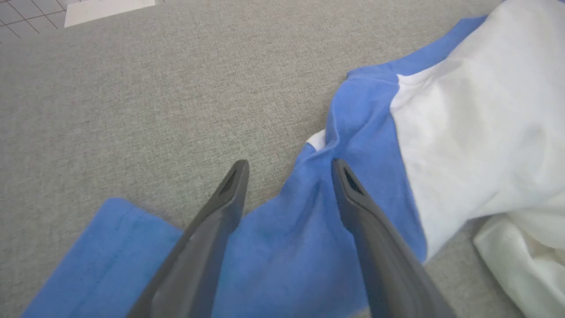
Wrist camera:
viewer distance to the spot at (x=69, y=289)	9 cm.
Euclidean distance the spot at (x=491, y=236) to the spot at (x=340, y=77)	13 cm.
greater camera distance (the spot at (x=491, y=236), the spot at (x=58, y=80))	The spot at (x=58, y=80).
